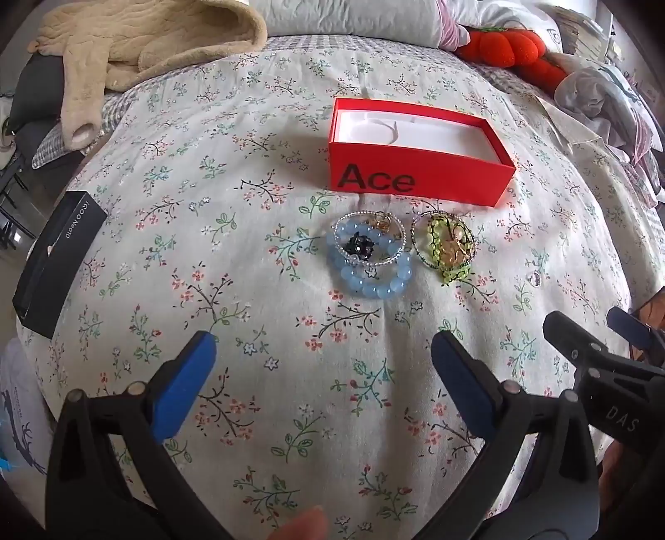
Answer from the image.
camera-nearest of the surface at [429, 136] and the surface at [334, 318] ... the surface at [334, 318]
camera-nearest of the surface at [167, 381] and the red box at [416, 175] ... the surface at [167, 381]
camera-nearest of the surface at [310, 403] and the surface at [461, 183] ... the surface at [310, 403]
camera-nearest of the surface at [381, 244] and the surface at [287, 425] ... the surface at [287, 425]
